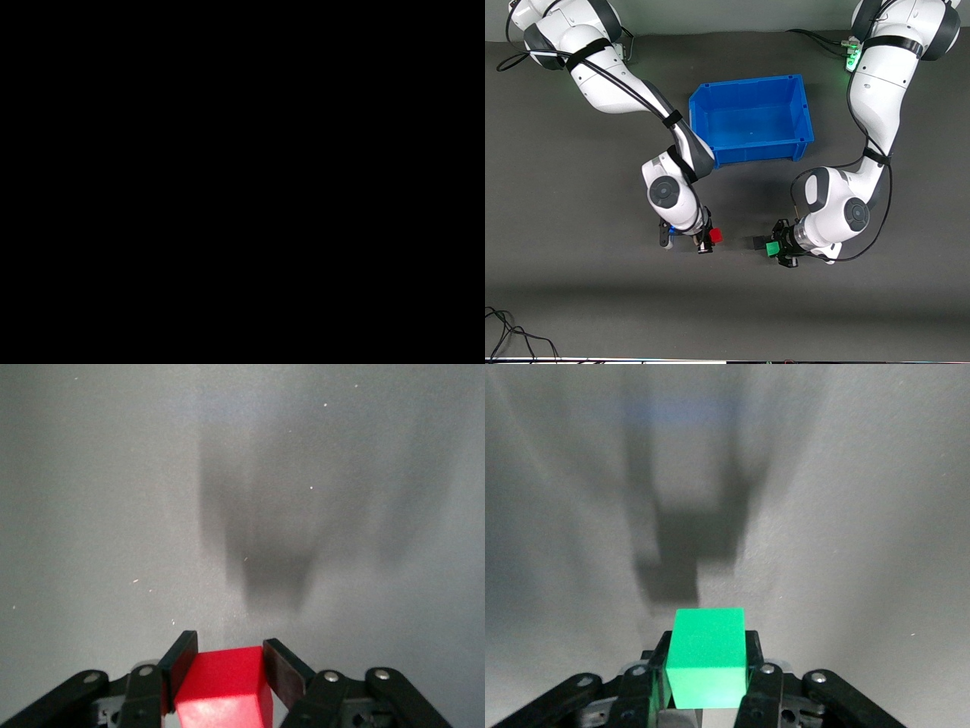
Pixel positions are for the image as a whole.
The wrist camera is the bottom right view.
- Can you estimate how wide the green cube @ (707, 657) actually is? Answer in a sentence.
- In reality, the green cube @ (707, 657) is 3.4cm wide.
